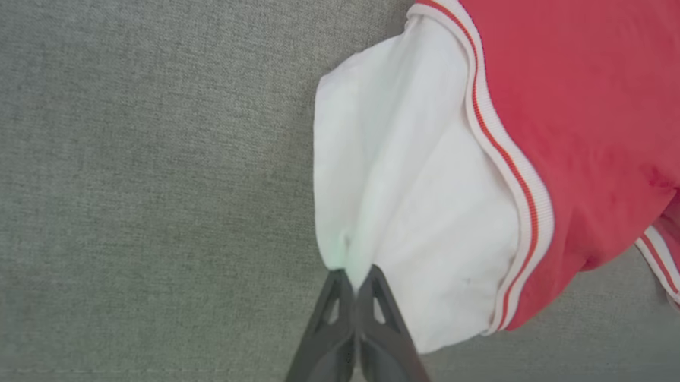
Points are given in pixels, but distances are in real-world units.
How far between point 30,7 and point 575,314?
320mm

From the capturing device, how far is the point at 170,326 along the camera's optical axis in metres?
0.159

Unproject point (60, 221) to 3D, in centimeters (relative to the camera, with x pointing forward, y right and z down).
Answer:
(14.9, -11.0, 1.2)

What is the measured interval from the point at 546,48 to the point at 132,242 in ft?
0.741

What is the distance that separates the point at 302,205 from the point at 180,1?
102 millimetres

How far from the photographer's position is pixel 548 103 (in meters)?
0.196

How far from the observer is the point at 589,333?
0.745 ft

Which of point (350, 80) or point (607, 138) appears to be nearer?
point (350, 80)

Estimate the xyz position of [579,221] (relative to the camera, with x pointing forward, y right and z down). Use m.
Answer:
(0.182, 0.122, 0.015)

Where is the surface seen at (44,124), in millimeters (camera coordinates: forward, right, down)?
(150, -115, -26)

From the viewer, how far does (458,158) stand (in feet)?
0.549

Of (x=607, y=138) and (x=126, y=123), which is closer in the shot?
(x=126, y=123)

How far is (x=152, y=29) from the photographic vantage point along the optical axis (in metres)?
0.163

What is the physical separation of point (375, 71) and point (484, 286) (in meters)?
0.111

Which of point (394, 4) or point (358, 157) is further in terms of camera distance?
point (394, 4)

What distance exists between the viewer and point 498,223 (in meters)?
0.166

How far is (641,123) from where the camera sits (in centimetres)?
21.6

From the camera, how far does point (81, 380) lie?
0.150m

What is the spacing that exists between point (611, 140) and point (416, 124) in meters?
0.138

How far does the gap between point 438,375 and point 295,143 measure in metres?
0.149

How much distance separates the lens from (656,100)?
224 millimetres
